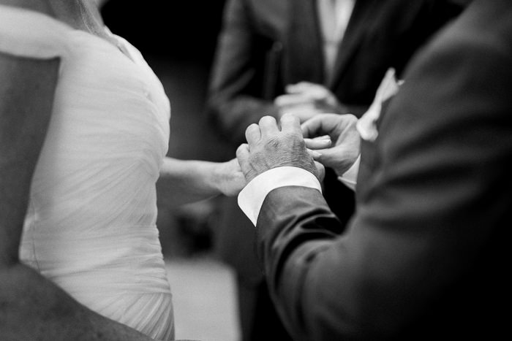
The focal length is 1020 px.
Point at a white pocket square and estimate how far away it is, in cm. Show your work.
Pixel: (377, 106)
Edges: (362, 138), (394, 70)
Span in pixels = sqrt((394 - 362)^2 + (138 - 70)^2) = 75 px
Real span: about 10.1 cm
Depth = focal length * real span / span in pixels = 1020 * 10.1 / 75 = 137.4 cm
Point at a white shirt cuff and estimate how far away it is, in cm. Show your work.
Pixel: (270, 184)
Edges: (238, 203), (309, 171)
Span in pixels = sqrt((309 - 238)^2 + (203 - 171)^2) = 78 px
Real span: about 8.2 cm
Depth = focal length * real span / span in pixels = 1020 * 8.2 / 78 = 107.2 cm
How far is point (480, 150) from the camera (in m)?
0.889
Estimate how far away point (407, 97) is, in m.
0.924
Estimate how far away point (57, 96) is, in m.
1.048
